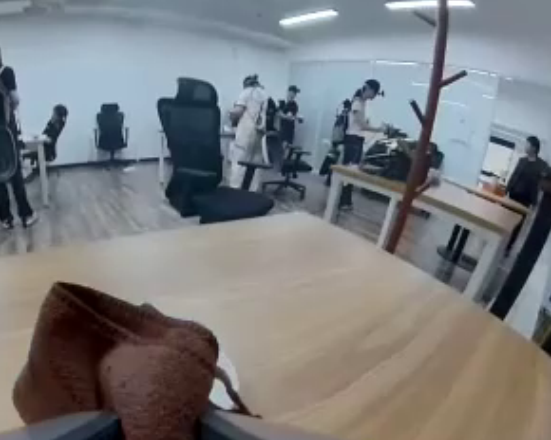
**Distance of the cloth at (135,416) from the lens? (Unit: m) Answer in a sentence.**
The camera sees the cloth at (135,416) at a depth of 0.074 m.

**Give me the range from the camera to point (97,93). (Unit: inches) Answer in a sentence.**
In this image, the depth of point (97,93) is roughly 167.2 in.

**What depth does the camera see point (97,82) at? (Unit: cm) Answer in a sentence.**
From the viewpoint of this photo, point (97,82) is 420.1 cm away.

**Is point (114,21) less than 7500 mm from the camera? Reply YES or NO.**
YES.

